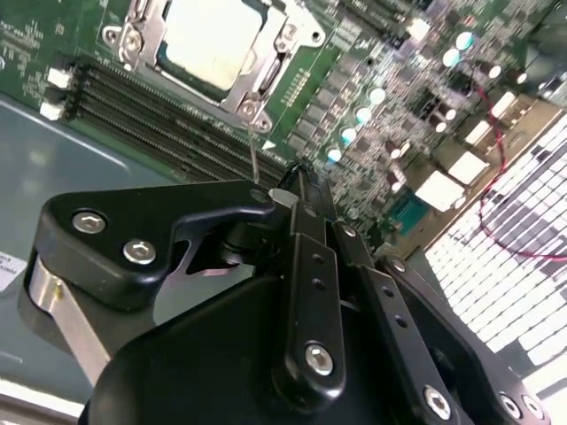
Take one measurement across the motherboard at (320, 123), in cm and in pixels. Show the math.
Physical size ≈ 26.0 cm
Endpoints: (63, 123), (517, 123)
Apparent size = 517 - 63 = 454 px
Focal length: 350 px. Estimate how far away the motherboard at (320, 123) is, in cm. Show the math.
Depth = focal length · physical size / apparent size = 350 · 26.0 / 454 = 20.0 cm
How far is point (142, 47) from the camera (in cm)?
18.5
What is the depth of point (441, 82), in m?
0.196
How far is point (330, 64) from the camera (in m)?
0.192
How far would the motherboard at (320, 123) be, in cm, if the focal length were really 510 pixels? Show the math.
Depth = focal length · physical size / apparent size = 510 · 26.0 / 454 = 29.2 cm
